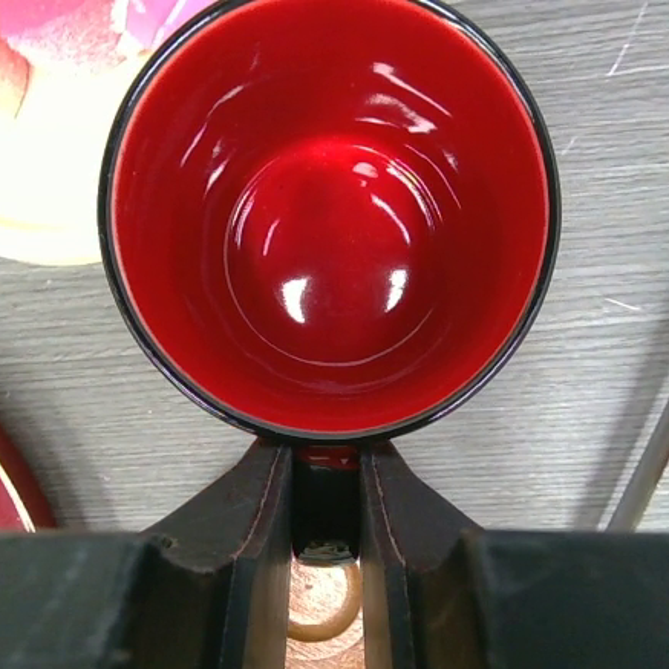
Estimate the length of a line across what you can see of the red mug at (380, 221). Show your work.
Real size ~ 8.7 cm
Endpoints: (100, 221), (559, 221)
Size in the image = 559 - 100 = 459 px
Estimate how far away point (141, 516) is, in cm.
23.9
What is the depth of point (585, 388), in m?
0.222
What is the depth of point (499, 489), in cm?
22.6
